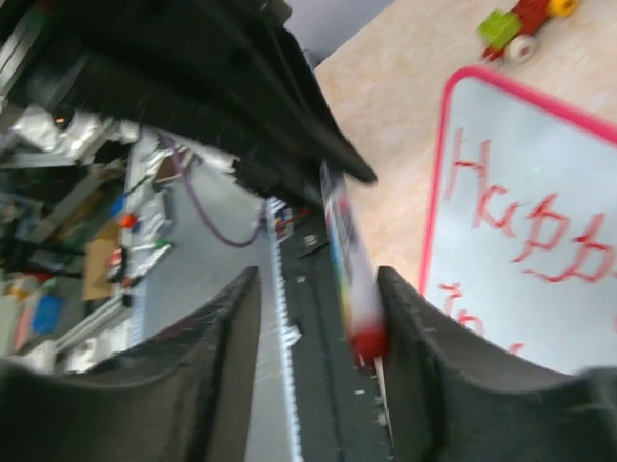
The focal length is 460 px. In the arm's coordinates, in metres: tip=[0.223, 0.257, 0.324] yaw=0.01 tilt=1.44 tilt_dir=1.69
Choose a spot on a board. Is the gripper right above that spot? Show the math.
Board: pixel (600, 250)
Where the gripper would land: (566, 394)
Offset right in the image: about 0.069 m
Offset up in the image: about 0.034 m
Image right, in the arm's axes = (cos(yaw), sin(yaw)) = (cos(0.01), sin(0.01)) = (1.000, 0.010)
Image up, in the arm's axes = (-sin(yaw), cos(yaw)) = (-0.010, 1.000)
Move = offset right * image right + offset up * image up = 0.069 * (1.000, 0.010) + 0.034 * (-0.010, 1.000) = (0.069, 0.035) m
Target = tip + move = (0.223, 0.257) + (0.069, 0.035) = (0.292, 0.292) m
Length of the move = sqrt(0.069^2 + 0.035^2) = 0.077 m
Lined up (within 0.02 m)? 0.077 >= 0.02, so no
